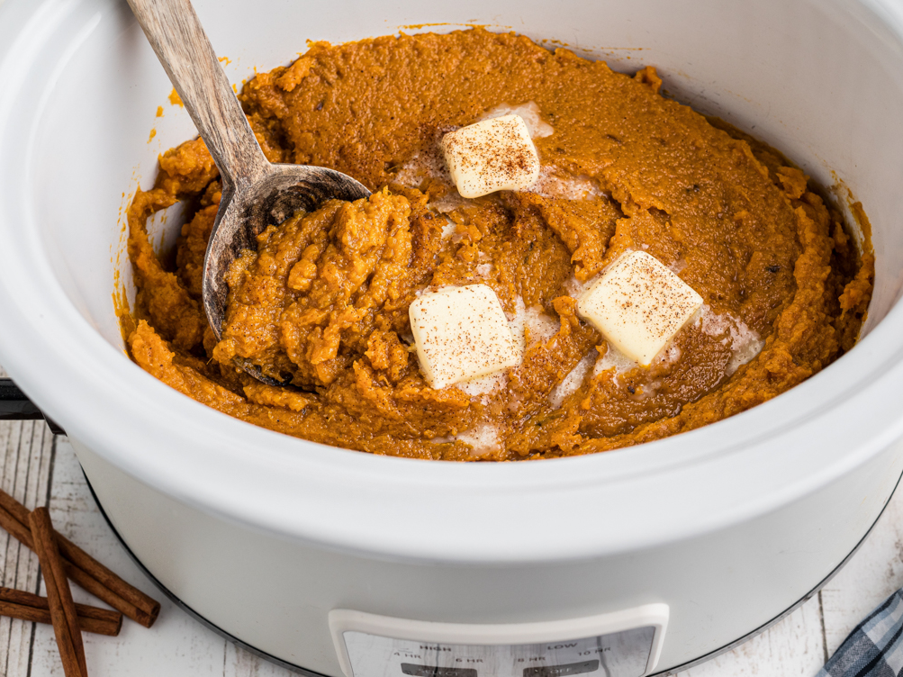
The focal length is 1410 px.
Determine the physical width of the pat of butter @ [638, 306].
Approx. 3.5 centimeters.
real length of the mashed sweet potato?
Approx. 25.1 centimeters.
